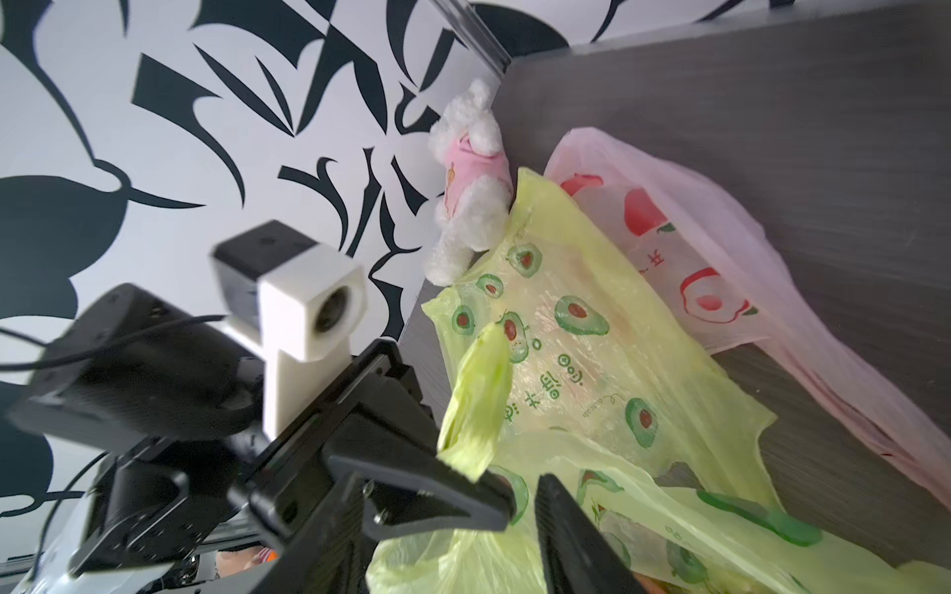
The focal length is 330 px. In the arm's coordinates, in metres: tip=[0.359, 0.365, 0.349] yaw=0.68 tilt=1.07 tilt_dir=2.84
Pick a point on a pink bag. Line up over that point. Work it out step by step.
Pink bag: pixel (720, 257)
Going straight down, the gripper lands at: (703, 452)
Gap right in the picture ~ 0.050 m
Gap up in the picture ~ 0.146 m
Picture right, in the arm's axes = (cos(yaw), sin(yaw)) = (cos(0.68), sin(0.68)) = (0.778, 0.629)
Picture up, in the arm's axes = (-sin(yaw), cos(yaw)) = (-0.629, 0.778)
Move = gap right * picture right + gap up * picture up = 0.050 * (0.778, 0.629) + 0.146 * (-0.629, 0.778) = (-0.053, 0.145) m
Target = tip + move = (0.359, 0.365) + (-0.053, 0.145) = (0.306, 0.510) m
Length of the move = sqrt((-0.053)**2 + 0.145**2) = 0.154 m
Lined up already (within 0.02 m)? 0.154 >= 0.02, so no
